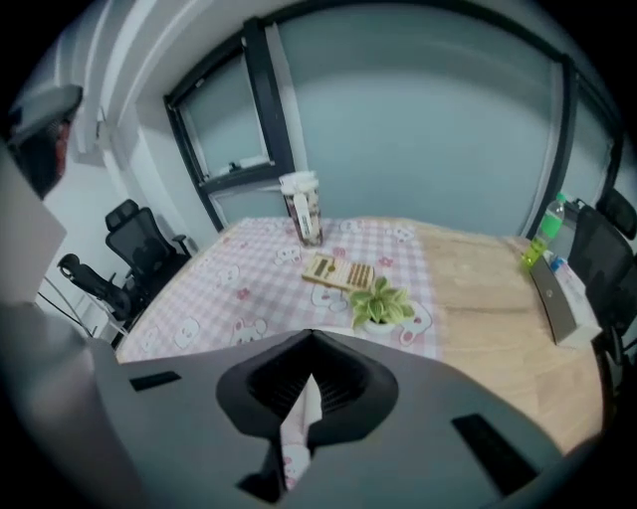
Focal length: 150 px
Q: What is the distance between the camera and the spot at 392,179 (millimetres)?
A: approximately 708 mm
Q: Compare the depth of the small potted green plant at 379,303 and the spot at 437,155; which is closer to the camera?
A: the small potted green plant at 379,303
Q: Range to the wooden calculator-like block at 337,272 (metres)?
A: approximately 0.328 m
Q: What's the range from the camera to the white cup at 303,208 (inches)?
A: approximately 13.0 in
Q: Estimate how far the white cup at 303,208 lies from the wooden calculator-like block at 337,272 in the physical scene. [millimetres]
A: approximately 165 mm
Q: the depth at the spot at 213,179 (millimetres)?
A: approximately 1004 mm
